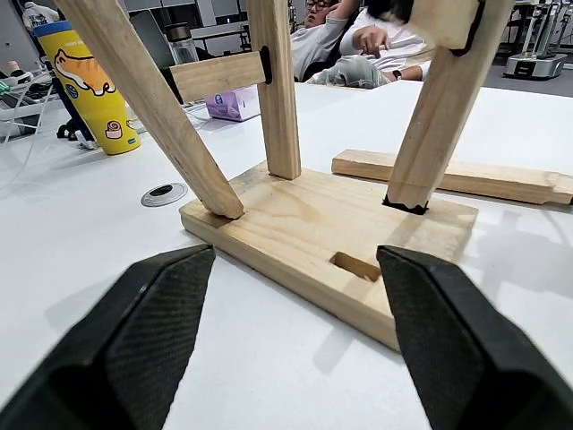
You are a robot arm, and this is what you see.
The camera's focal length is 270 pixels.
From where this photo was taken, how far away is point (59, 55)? 16.4 inches
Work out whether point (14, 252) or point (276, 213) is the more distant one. point (14, 252)
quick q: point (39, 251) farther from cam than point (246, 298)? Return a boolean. true
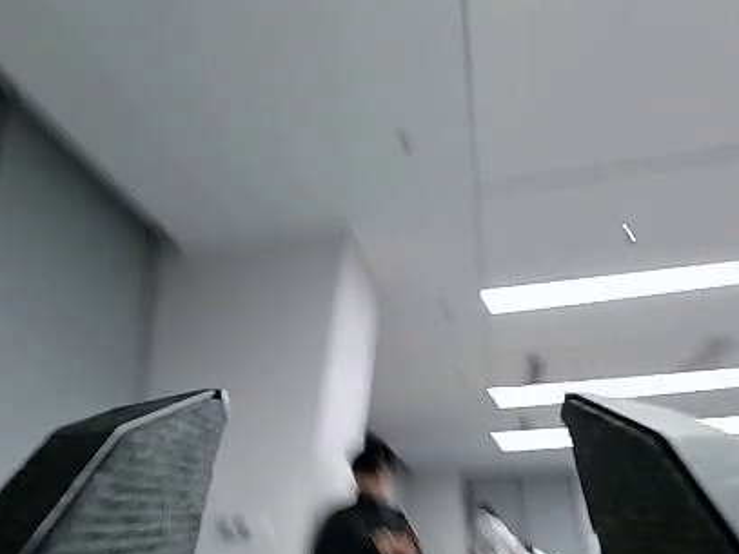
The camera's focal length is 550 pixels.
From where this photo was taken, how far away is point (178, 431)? 3.1 inches
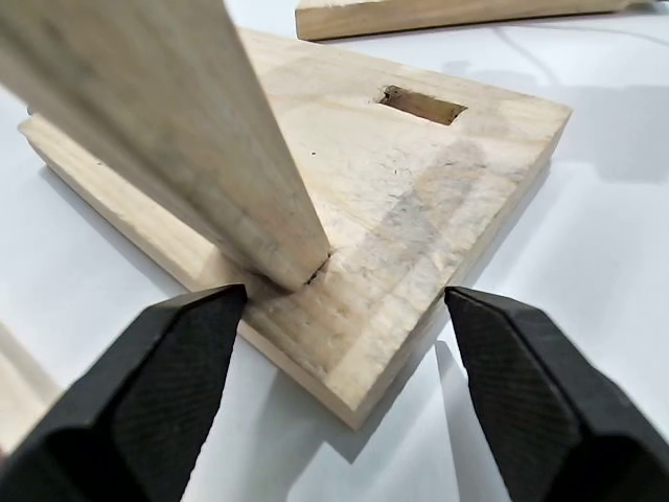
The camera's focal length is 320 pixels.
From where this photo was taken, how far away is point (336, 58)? 7.0 inches
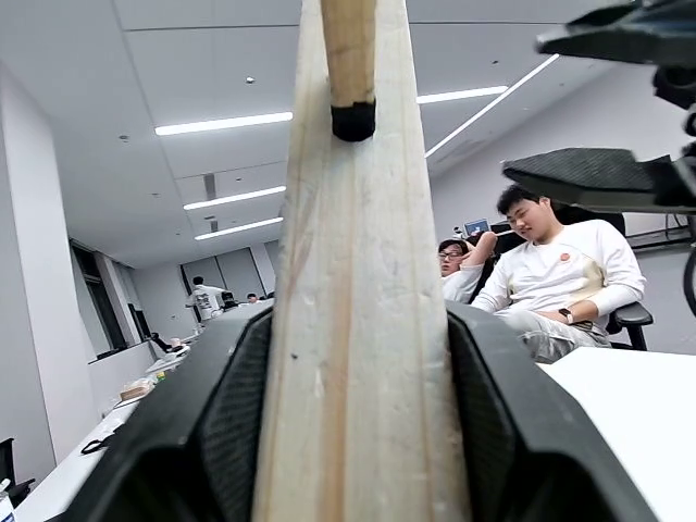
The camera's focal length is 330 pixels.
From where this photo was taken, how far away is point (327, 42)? 3.3 inches
